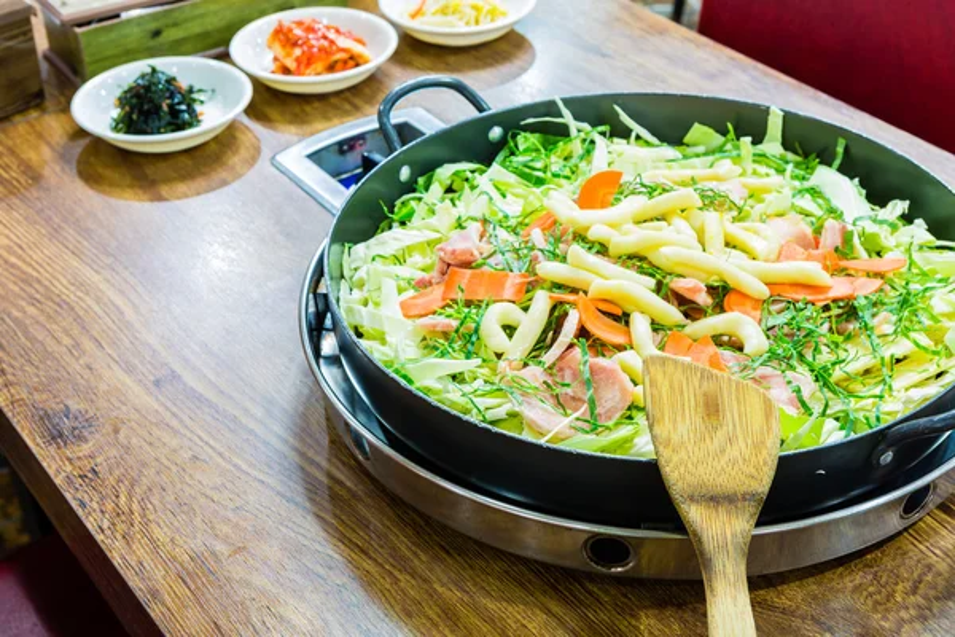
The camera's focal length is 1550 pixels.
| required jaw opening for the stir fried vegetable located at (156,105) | 6.4 cm. |
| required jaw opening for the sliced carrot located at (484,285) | 1.7 cm. |
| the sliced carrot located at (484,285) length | 4.6 cm. |
